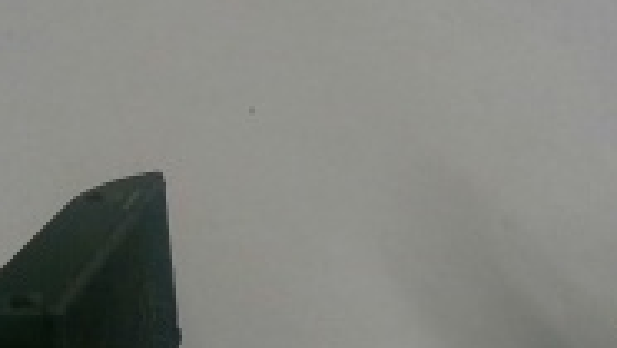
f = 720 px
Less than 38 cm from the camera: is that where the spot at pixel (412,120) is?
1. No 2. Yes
2
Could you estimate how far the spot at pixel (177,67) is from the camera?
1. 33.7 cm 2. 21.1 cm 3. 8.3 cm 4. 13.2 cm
2
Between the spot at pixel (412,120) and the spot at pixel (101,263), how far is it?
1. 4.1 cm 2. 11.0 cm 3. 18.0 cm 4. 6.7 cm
2
